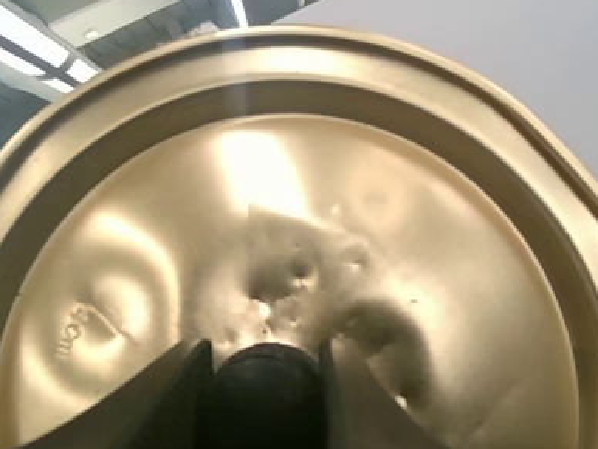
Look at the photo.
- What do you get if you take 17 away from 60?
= 43
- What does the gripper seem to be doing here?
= Handling a round metal object
- Please verify whether the lens is less than 6.3 cm from point (323,240). Write 1 for yes and 0 for no.
= 0
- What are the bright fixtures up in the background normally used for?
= They are normally used to light up a room.
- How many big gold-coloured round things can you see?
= One
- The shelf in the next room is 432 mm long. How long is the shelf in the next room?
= 432 mm
